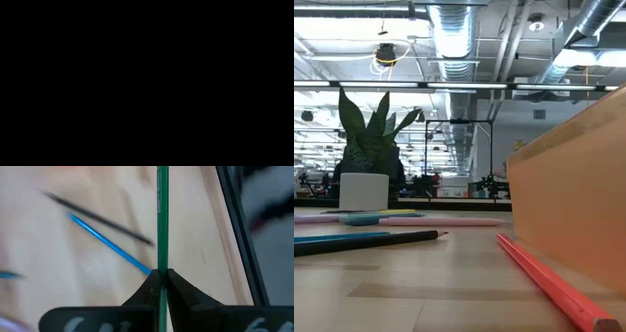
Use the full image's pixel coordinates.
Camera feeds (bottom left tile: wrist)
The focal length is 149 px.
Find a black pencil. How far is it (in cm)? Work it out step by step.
Pixel: (99, 219)
Opposite edges: (41, 191), (154, 244)
Size in the image = √((154 − 41)² + (244 − 191)²) = 125 px
Real size ≈ 18.2 cm
Distance from the camera = focal length × real size ÷ size in the image = 149 × 18.2 ÷ 125 = 21.7 cm
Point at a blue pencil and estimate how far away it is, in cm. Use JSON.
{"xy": [108, 244], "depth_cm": 20.9}
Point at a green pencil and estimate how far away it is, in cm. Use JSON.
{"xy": [161, 221], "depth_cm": 9.7}
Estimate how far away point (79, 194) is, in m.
0.21
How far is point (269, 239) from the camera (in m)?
0.21
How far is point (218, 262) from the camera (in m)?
0.21
